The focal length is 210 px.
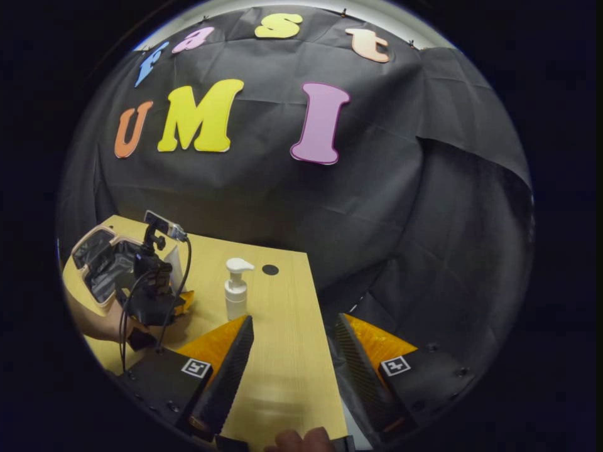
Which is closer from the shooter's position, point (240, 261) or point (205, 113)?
point (240, 261)

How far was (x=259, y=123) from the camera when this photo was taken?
0.621 m

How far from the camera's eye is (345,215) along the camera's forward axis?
2.615 ft

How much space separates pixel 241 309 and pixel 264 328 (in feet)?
0.307

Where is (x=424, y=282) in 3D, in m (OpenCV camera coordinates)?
(0.500, 0.241, 0.697)

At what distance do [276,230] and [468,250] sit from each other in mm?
734

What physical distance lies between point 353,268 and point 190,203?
2.547 ft

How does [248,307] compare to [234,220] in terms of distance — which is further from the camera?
[234,220]

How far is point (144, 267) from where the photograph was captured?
25.8 centimetres

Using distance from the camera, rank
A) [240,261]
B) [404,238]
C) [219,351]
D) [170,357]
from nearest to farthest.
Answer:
[170,357] < [219,351] < [240,261] < [404,238]

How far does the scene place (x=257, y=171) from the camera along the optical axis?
0.697m

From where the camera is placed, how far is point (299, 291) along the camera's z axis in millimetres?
614

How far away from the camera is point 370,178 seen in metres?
0.746

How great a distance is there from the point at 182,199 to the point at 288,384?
794mm

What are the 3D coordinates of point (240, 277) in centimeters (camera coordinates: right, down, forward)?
(-12.0, 11.4, 38.6)

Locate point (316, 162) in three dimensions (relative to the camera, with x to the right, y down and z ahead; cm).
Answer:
(5.6, -25.5, 70.0)

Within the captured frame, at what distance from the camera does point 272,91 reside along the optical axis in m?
0.571

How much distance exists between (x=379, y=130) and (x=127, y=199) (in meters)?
1.126

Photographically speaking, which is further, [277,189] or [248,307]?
[277,189]

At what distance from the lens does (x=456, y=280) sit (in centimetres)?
56.2

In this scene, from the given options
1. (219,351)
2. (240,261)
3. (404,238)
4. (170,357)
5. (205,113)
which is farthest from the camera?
(404,238)

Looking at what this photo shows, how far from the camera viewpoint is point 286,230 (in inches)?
31.79

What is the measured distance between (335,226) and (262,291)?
407 millimetres
